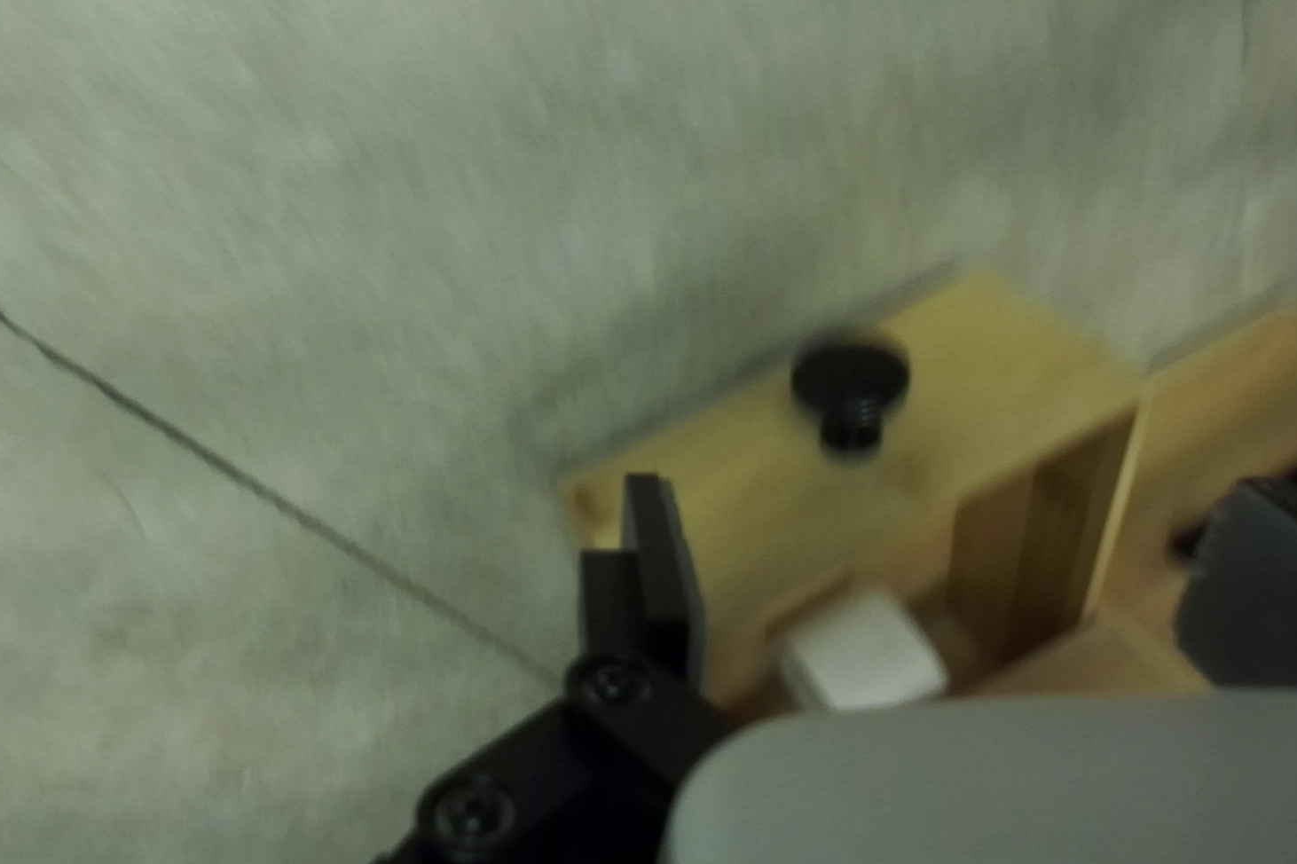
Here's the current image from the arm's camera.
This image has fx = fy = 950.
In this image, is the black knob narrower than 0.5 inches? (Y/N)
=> N
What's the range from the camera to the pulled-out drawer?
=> 10.6 inches
